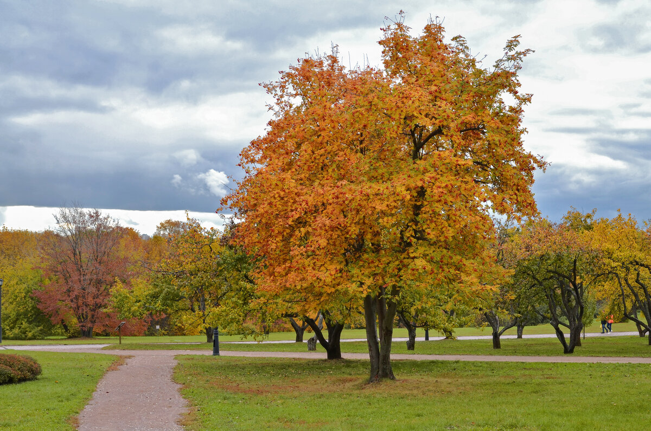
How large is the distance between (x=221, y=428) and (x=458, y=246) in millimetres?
7732

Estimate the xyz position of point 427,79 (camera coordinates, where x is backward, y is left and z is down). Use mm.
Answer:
(-14320, -2705, -3602)

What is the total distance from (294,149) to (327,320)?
972 centimetres

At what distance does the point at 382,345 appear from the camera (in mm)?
15828

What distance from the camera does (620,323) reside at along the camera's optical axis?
60.4 m

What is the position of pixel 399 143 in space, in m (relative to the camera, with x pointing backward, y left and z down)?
(-15.20, -2.06, -2.03)

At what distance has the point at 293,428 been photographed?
990 cm

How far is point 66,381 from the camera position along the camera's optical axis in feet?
52.0

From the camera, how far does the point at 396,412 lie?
11086 mm

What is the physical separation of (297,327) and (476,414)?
20.7m

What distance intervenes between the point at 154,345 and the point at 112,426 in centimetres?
2631

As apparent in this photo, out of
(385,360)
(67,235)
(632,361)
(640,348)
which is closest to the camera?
(385,360)

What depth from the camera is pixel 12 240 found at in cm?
7725

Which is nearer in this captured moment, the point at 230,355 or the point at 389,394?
the point at 389,394

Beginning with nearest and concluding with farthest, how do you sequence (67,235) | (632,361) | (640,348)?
(632,361)
(640,348)
(67,235)

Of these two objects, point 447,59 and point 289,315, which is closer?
point 447,59

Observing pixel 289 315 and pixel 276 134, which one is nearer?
pixel 276 134

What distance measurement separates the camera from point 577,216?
5103 cm

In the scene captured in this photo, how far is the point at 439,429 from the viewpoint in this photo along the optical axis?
9.31 meters

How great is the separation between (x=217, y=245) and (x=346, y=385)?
9.95 metres

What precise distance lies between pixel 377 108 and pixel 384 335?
21.8 ft

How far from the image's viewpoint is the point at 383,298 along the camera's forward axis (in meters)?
16.3

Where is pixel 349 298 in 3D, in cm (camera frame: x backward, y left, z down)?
(-1511, -66, 232)
